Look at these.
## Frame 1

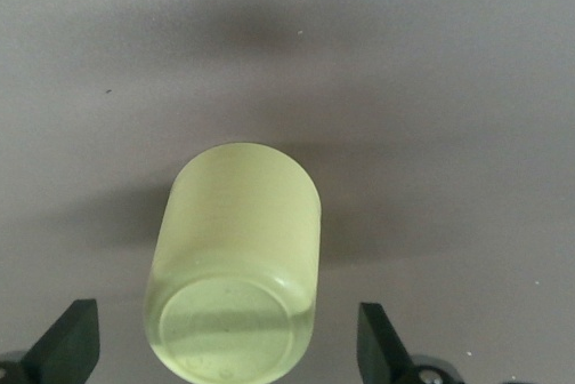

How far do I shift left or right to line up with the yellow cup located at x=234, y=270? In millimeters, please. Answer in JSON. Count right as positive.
{"right_mm": 2}
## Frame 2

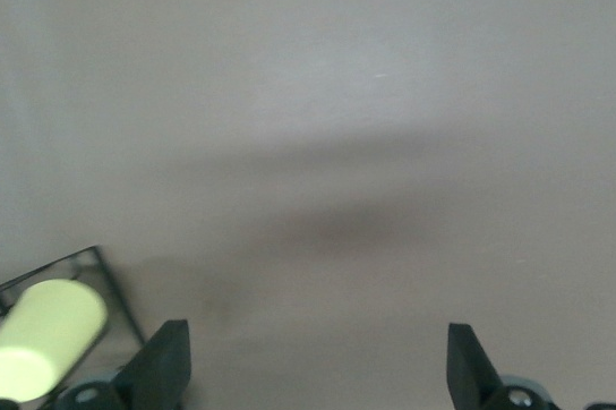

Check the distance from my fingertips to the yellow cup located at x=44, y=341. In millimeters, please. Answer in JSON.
{"result_mm": 314}
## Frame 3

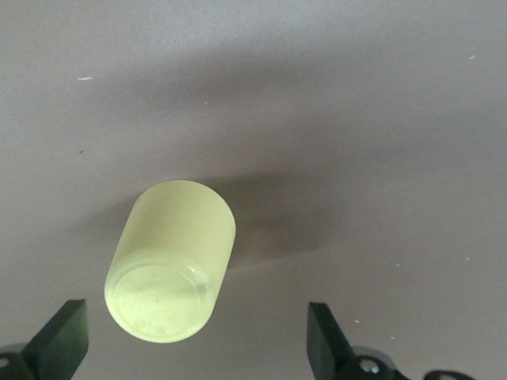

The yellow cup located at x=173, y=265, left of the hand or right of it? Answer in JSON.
{"result": "left"}
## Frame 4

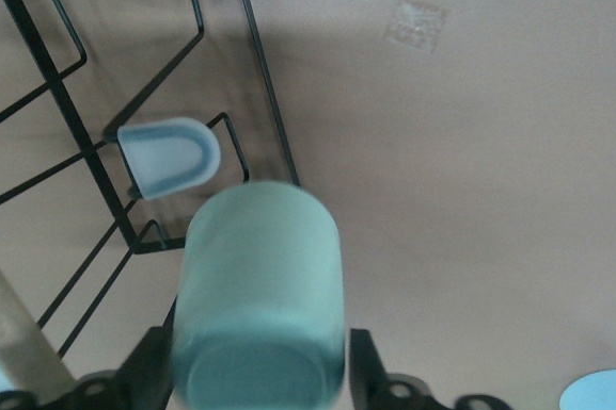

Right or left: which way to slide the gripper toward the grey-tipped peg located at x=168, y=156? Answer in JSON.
{"result": "left"}
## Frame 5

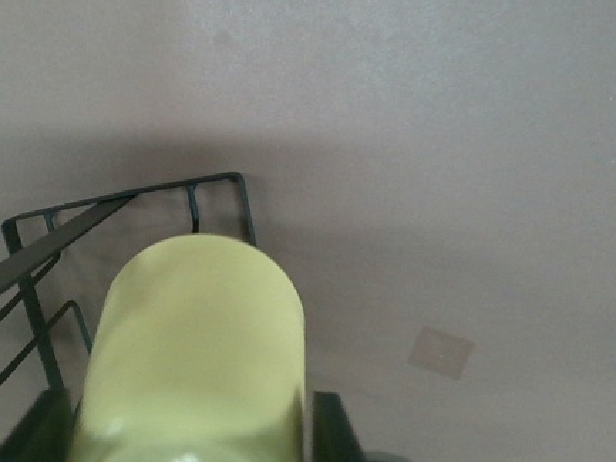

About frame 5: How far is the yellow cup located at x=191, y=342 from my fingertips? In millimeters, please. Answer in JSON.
{"result_mm": 27}
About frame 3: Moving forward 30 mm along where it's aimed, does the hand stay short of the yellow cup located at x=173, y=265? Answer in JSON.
{"result": false}
